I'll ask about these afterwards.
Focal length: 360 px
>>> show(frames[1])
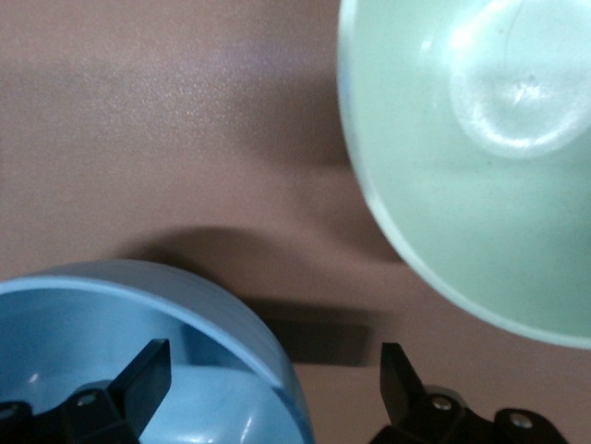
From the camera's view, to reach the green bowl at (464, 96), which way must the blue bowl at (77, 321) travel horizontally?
right
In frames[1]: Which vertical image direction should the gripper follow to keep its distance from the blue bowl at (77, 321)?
down
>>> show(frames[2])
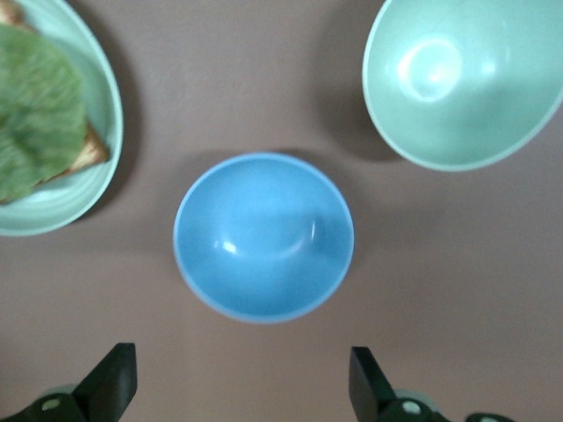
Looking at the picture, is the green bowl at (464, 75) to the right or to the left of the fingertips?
right
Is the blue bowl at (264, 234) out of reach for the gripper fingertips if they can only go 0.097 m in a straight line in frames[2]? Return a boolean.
true
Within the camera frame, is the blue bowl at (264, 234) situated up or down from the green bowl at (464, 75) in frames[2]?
down
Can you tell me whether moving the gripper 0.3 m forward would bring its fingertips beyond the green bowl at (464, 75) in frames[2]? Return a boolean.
true
